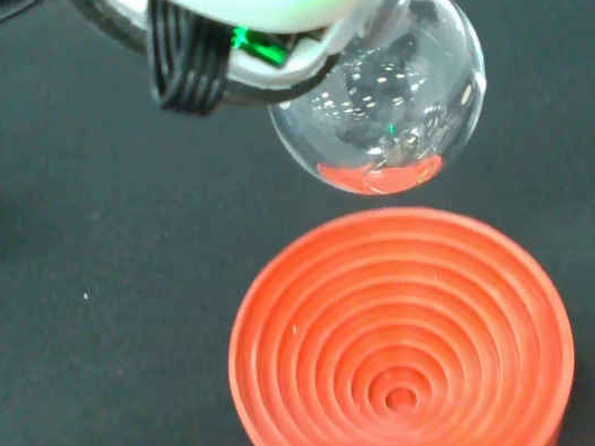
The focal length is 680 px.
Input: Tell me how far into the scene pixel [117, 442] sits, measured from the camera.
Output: Looks like 24.3cm.
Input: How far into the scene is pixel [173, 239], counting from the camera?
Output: I'd estimate 30.4cm.
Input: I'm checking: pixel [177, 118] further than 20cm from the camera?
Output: Yes
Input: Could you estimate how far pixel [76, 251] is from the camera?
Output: About 30.9cm from the camera.
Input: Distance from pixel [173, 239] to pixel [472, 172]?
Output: About 13.5cm, straight-line.
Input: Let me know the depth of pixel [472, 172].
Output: The camera is 30.1cm from pixel [472, 172].
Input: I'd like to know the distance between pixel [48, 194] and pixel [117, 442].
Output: That's roughly 14.4cm.
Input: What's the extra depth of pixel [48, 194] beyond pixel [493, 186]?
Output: My estimate is 4.4cm.
